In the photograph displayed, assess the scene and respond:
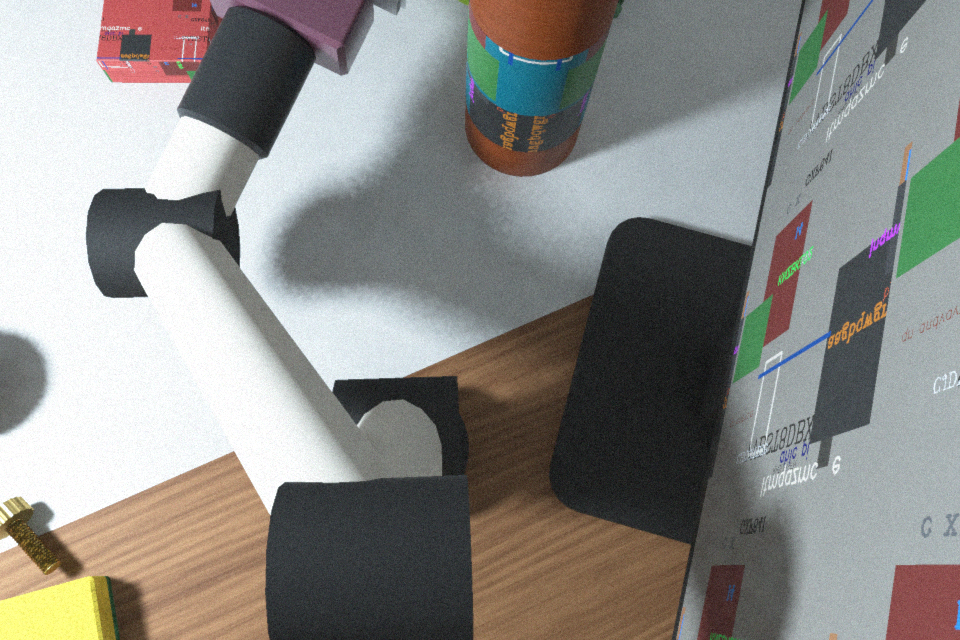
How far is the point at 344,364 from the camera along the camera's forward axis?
1.974 feet

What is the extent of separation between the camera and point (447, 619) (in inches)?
11.49

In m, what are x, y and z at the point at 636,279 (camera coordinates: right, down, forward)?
(0.113, -0.029, 0.615)

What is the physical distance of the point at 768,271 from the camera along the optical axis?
48.1 centimetres

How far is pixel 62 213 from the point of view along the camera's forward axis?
2.053 ft

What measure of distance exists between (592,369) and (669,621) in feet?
0.568

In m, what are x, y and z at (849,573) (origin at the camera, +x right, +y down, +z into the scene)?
(0.122, 0.084, 0.283)

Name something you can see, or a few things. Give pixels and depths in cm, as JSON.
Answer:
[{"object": "bolt", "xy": [24, 534], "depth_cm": 54.4}]

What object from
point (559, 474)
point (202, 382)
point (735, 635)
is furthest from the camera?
point (559, 474)

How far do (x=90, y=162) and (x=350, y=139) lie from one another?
194 mm

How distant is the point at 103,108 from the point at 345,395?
344 mm

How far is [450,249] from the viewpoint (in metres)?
0.628

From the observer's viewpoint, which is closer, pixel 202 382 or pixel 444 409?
pixel 202 382

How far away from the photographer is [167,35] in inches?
24.97

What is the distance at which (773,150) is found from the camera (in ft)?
1.803

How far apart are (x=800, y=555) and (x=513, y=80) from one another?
12.77 inches

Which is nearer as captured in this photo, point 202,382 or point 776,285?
point 202,382

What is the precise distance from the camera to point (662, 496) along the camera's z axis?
0.573 m
